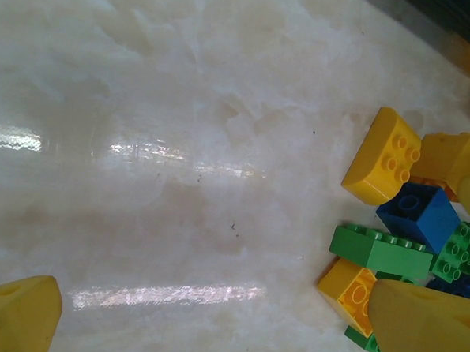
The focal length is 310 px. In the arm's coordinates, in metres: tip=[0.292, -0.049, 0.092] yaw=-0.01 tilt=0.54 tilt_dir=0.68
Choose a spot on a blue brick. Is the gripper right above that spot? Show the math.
Blue brick: at (421, 215)
Where the gripper would land: (151, 228)
Gap right in the image ~ 0.174 m
Gap up in the image ~ -0.002 m
Image right, in the arm's axes = (cos(yaw), sin(yaw)) = (cos(-0.01), sin(-0.01)) = (1.000, -0.010)
Image up, in the arm's axes = (-sin(yaw), cos(yaw)) = (0.010, 1.000)
Move = gap right * image right + gap up * image up = 0.174 * (1.000, -0.010) + (-0.002) * (0.010, 1.000) = (0.174, -0.004) m
Target = tip + move = (0.292, -0.049) + (0.174, -0.004) = (0.466, -0.053) m
Length of the move = sqrt(0.174**2 + (-0.004)**2) = 0.174 m
Lined up (within 0.02 m)? 0.174 >= 0.02, so no
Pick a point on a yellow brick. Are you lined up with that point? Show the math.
Yellow brick: at (377, 174)
Where the gripper would land: (151, 228)
Gap right in the image ~ 0.143 m
Gap up in the image ~ 0.025 m
Image right, in the arm's axes = (cos(yaw), sin(yaw)) = (cos(-0.01), sin(-0.01)) = (1.000, -0.010)
Image up, in the arm's axes = (-sin(yaw), cos(yaw)) = (0.010, 1.000)
Move = gap right * image right + gap up * image up = 0.143 * (1.000, -0.010) + 0.025 * (0.010, 1.000) = (0.143, 0.024) m
Target = tip + move = (0.292, -0.049) + (0.143, 0.024) = (0.435, -0.025) m
Length of the move = sqrt(0.143**2 + 0.024**2) = 0.145 m
Lined up (within 0.02 m)? 0.145 >= 0.02, so no
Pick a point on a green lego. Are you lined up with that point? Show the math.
Green lego: at (369, 344)
Where the gripper would land: (151, 228)
Gap right in the image ~ 0.151 m
Gap up in the image ~ -0.098 m
Image right, in the arm's axes = (cos(yaw), sin(yaw)) = (cos(-0.01), sin(-0.01)) = (1.000, -0.010)
Image up, in the arm's axes = (-sin(yaw), cos(yaw)) = (0.010, 1.000)
Move = gap right * image right + gap up * image up = 0.151 * (1.000, -0.010) + (-0.098) * (0.010, 1.000) = (0.150, -0.100) m
Target = tip + move = (0.292, -0.049) + (0.150, -0.100) = (0.442, -0.149) m
Length of the move = sqrt(0.150**2 + (-0.100)**2) = 0.180 m
Lined up (within 0.02 m)? 0.180 >= 0.02, so no
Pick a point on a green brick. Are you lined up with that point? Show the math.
Green brick: at (370, 249)
Where the gripper would land: (151, 228)
Gap right in the image ~ 0.129 m
Gap up in the image ~ -0.020 m
Image right, in the arm's axes = (cos(yaw), sin(yaw)) = (cos(-0.01), sin(-0.01)) = (1.000, -0.010)
Image up, in the arm's axes = (-sin(yaw), cos(yaw)) = (0.010, 1.000)
Move = gap right * image right + gap up * image up = 0.129 * (1.000, -0.010) + (-0.020) * (0.010, 1.000) = (0.129, -0.021) m
Target = tip + move = (0.292, -0.049) + (0.129, -0.021) = (0.421, -0.070) m
Length of the move = sqrt(0.129**2 + (-0.021)**2) = 0.131 m
Lined up (within 0.02 m)? 0.131 >= 0.02, so no
